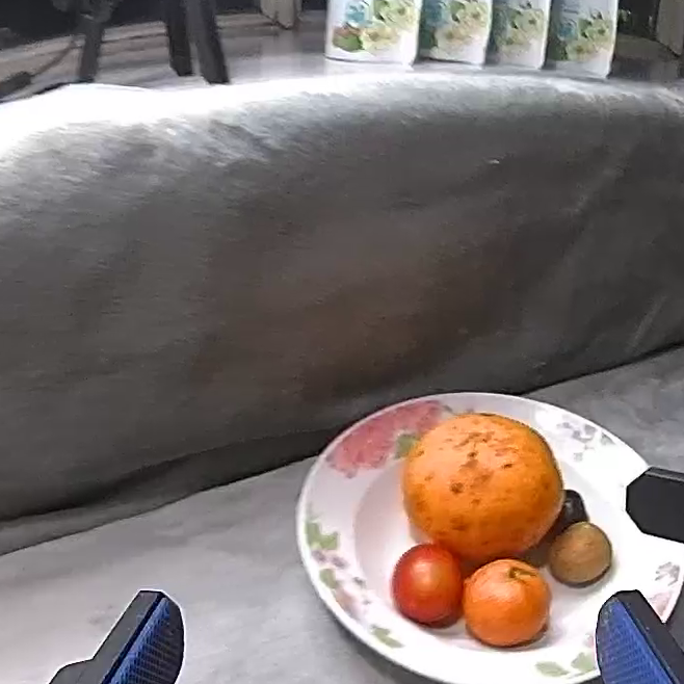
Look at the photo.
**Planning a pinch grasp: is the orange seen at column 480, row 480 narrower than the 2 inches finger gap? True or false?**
false

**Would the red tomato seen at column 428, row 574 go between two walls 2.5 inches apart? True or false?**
true

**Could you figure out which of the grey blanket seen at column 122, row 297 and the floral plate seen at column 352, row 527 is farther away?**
floral plate

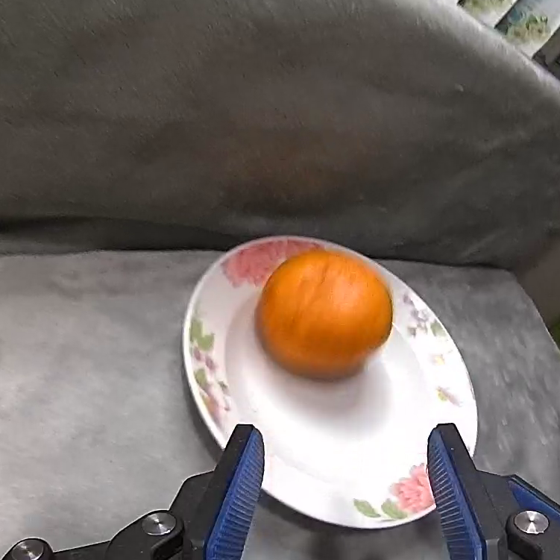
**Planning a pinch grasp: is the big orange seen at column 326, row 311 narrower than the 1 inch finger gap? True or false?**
false

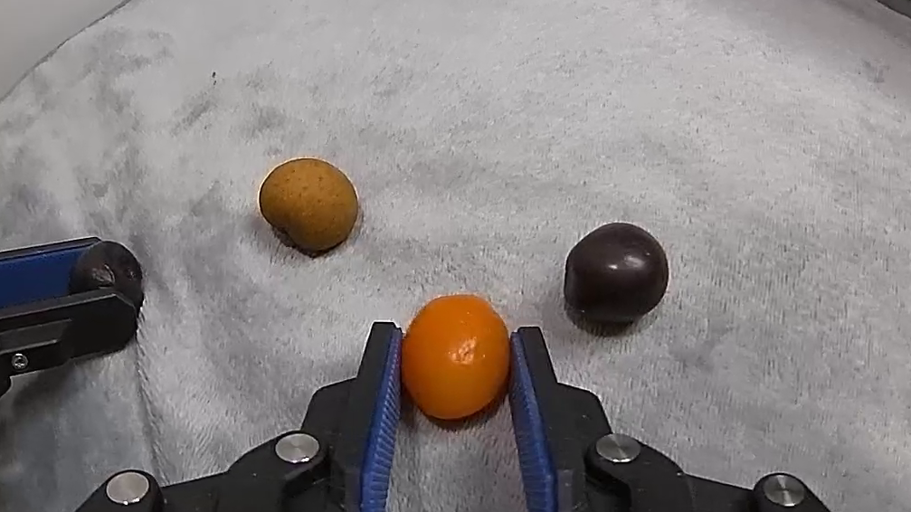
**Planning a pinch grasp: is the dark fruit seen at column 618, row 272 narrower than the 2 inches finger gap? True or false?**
true

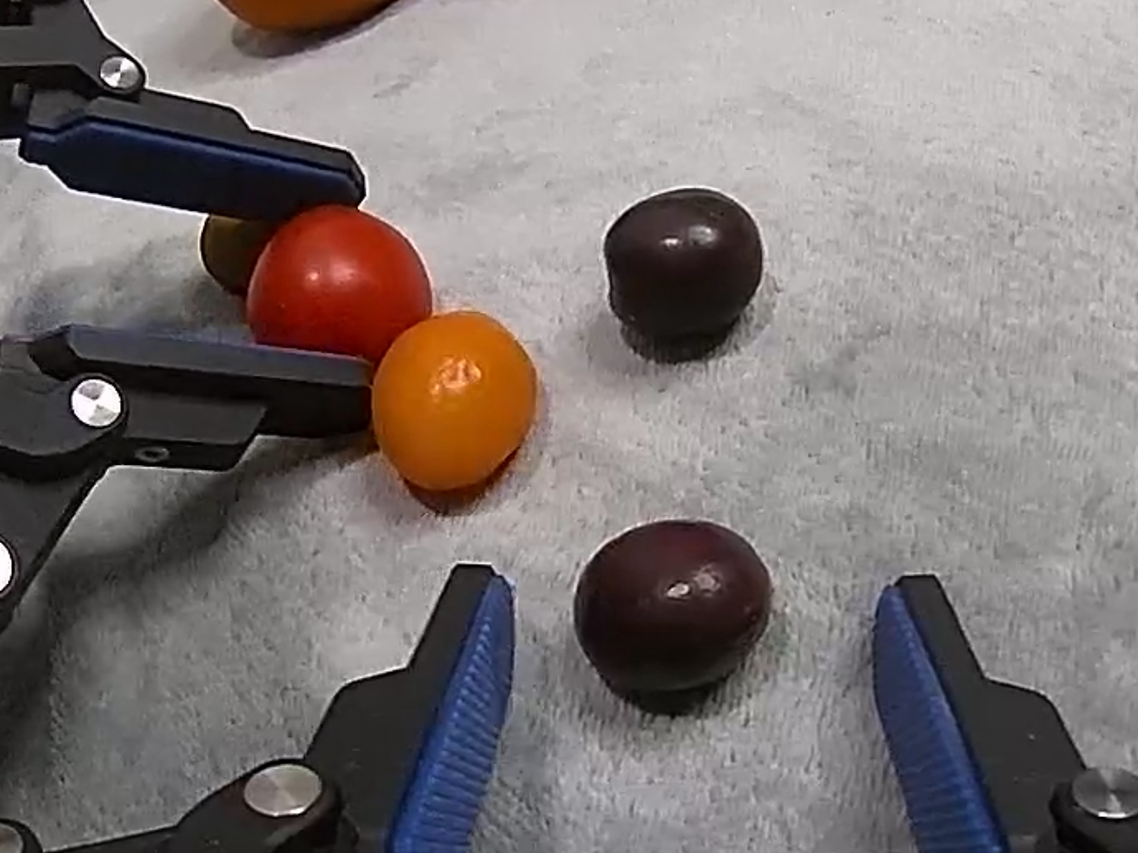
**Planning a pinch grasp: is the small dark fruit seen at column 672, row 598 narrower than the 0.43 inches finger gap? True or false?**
false

